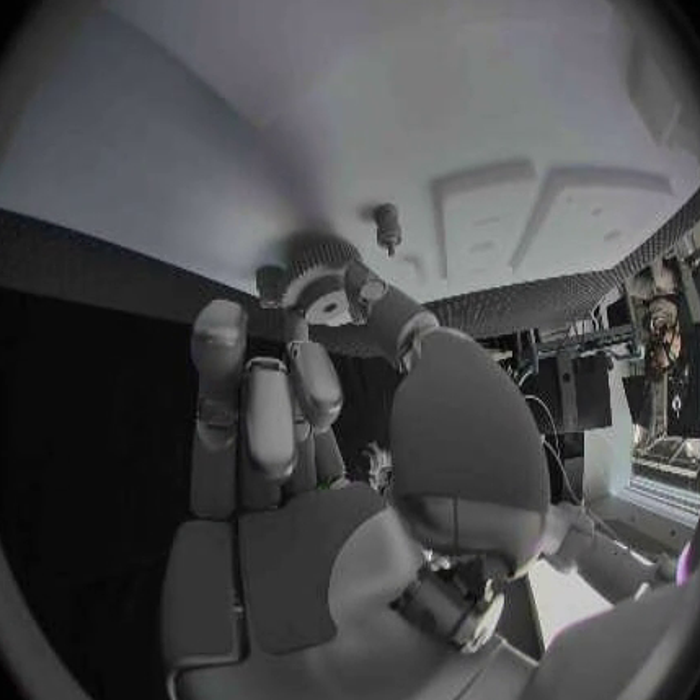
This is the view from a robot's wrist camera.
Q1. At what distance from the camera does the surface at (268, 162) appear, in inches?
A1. From the lens, the surface at (268, 162) is about 2.9 in away.

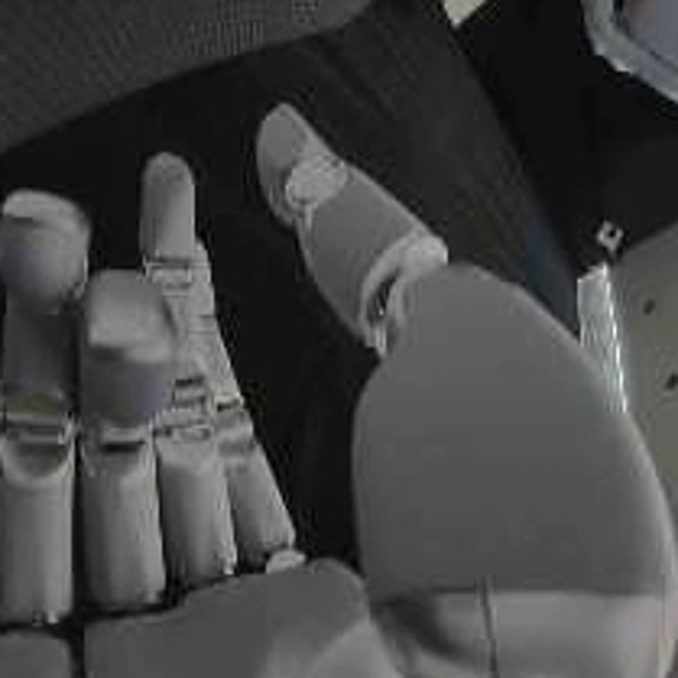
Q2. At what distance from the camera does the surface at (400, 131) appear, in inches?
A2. From the lens, the surface at (400, 131) is about 76.5 in away.

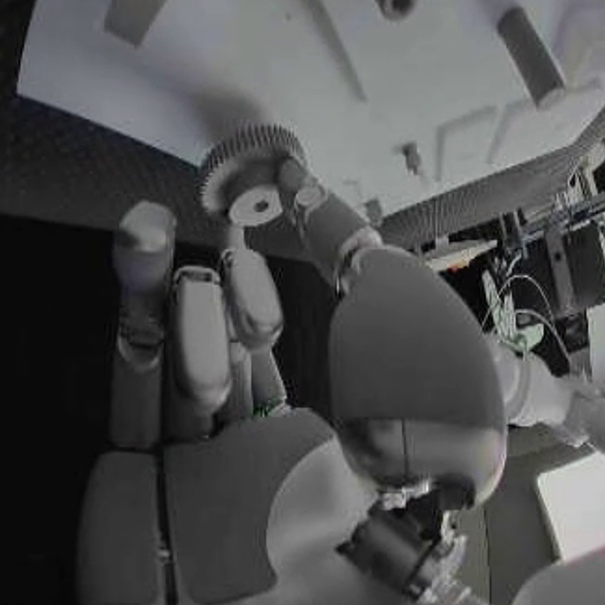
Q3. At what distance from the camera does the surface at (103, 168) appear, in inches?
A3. From the lens, the surface at (103, 168) is about 4.7 in away.

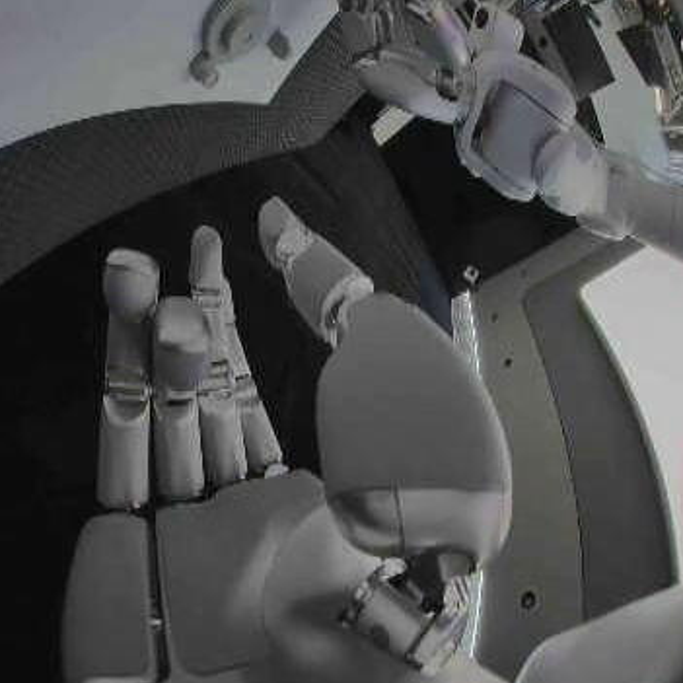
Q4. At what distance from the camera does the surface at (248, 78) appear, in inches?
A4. From the lens, the surface at (248, 78) is about 8.3 in away.

